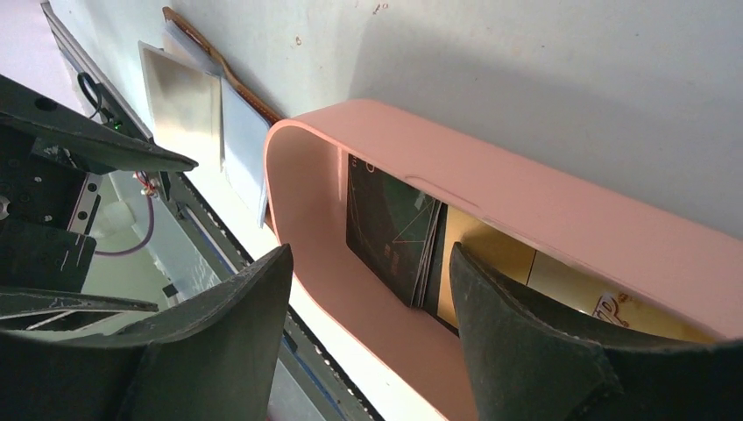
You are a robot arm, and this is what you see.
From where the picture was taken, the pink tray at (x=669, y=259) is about 8.4 centimetres away.
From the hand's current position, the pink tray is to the right.
